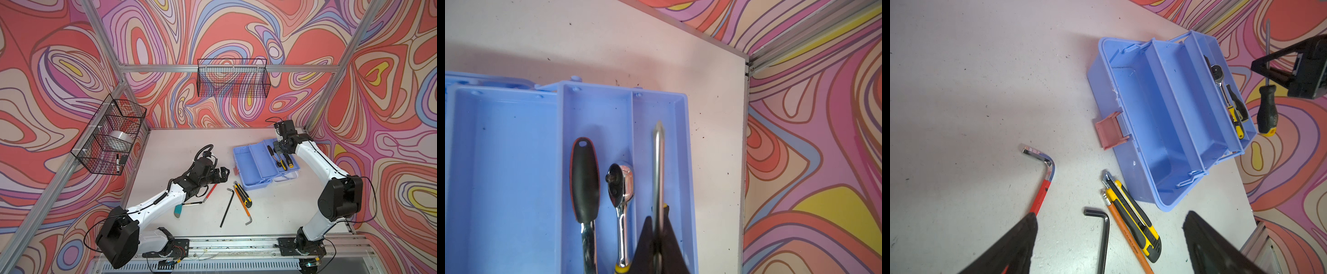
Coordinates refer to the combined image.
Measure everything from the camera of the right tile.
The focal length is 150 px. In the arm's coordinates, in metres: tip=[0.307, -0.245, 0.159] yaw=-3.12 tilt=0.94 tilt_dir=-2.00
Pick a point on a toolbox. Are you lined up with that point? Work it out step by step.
Toolbox: at (1150, 118)
Going straight down, the gripper lands at: (1053, 207)
Offset right in the image ~ 0.196 m
Offset up in the image ~ 0.170 m
Image right, in the arm's axes = (cos(yaw), sin(yaw)) = (cos(-3.12), sin(-3.12)) = (-1.000, -0.022)
Image up, in the arm's axes = (-sin(yaw), cos(yaw)) = (0.022, -1.000)
Move = offset right * image right + offset up * image up = 0.196 * (-1.000, -0.022) + 0.170 * (0.022, -1.000) = (-0.192, -0.174) m
Goal = tip + move = (0.307, -0.245) + (-0.192, -0.174) = (0.115, -0.419) m
Distance to move = sqrt((-0.192)**2 + (-0.174)**2) = 0.259 m
Lined up (within 0.02 m)? 0.259 >= 0.02, so no
